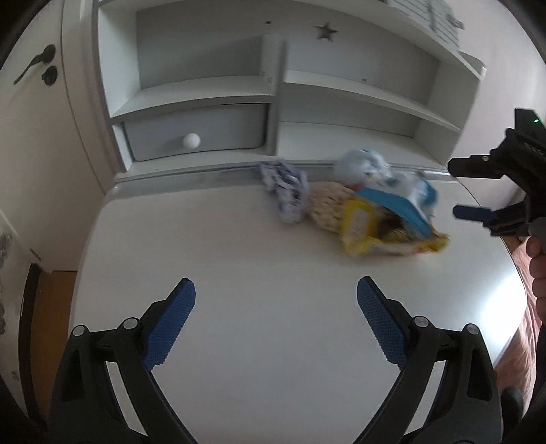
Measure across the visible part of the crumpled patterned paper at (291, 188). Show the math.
Physical size ≈ 4.5 cm
Edges: (274, 193), (309, 184)
Size in pixels = √((309 - 274)² + (193 - 184)²) = 36 px
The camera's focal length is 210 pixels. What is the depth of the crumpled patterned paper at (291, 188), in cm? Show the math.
Depth = focal length · physical size / size in pixels = 210 · 4.5 / 36 = 26.2 cm
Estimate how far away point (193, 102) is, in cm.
23.9
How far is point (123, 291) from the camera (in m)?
0.166
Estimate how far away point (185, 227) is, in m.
0.226
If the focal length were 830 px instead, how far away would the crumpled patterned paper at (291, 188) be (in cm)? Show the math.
Depth = focal length · physical size / size in pixels = 830 · 4.5 / 36 = 103.8 cm
